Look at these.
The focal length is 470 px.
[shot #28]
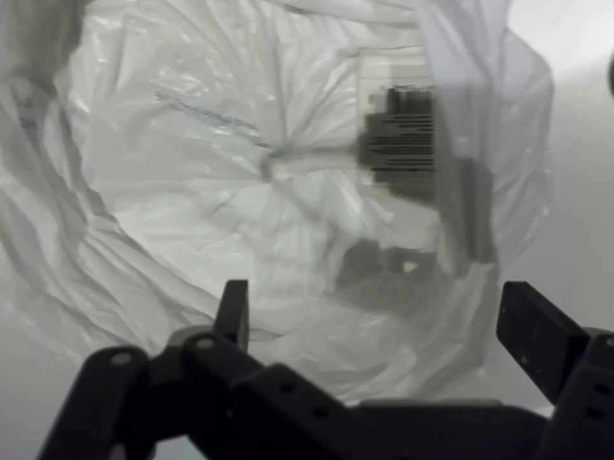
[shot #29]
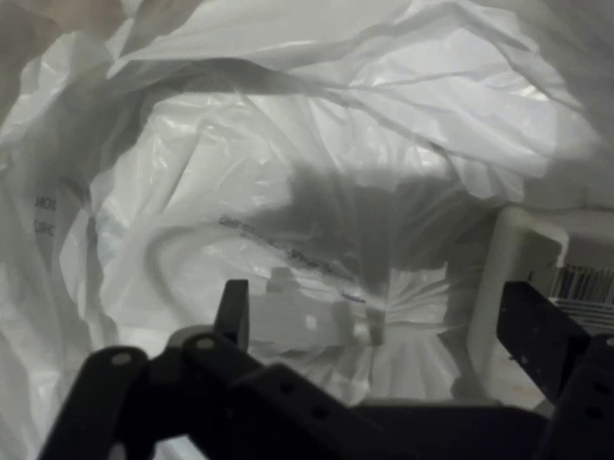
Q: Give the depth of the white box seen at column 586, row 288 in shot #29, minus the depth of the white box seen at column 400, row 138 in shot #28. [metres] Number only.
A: -0.057
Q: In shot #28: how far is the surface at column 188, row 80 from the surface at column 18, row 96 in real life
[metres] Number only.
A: 0.095
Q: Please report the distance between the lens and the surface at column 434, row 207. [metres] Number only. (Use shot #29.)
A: 0.194
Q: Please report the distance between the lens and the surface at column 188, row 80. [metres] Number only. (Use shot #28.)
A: 0.252
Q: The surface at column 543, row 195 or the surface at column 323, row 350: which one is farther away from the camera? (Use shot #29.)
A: surface at column 323, row 350
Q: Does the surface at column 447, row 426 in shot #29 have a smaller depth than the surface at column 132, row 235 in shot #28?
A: yes
